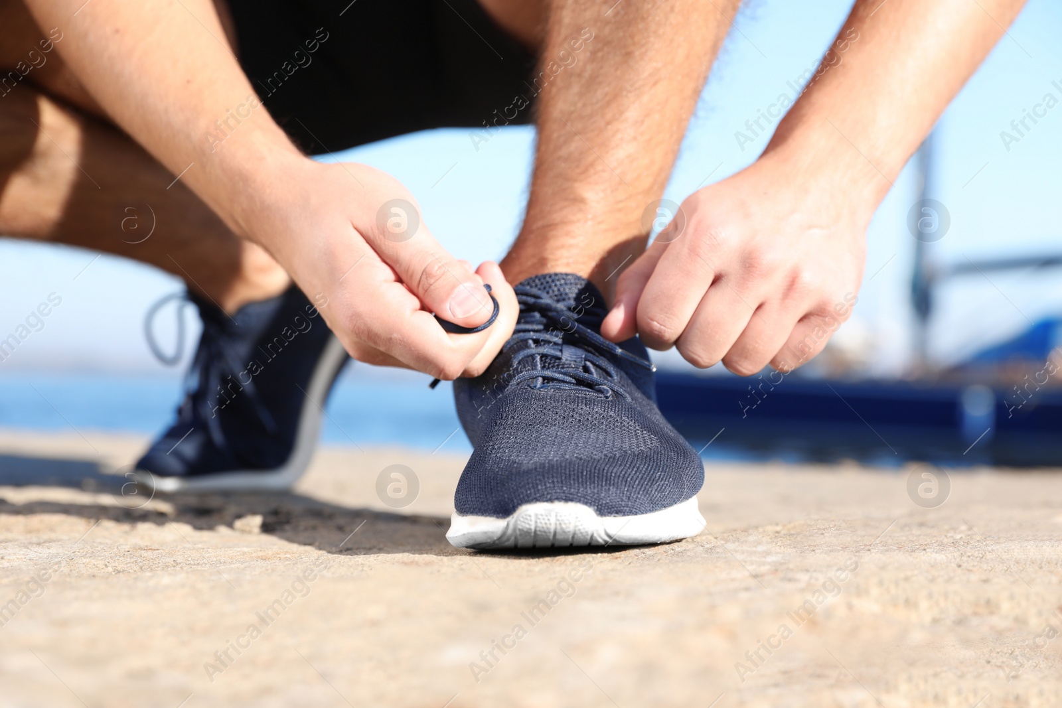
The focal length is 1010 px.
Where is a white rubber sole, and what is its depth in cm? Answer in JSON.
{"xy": [573, 527], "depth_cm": 41.6}
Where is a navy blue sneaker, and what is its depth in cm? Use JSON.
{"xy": [569, 436], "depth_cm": 45.5}
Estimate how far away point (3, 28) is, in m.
0.667
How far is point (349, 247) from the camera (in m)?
0.447
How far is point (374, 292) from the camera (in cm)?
44.5
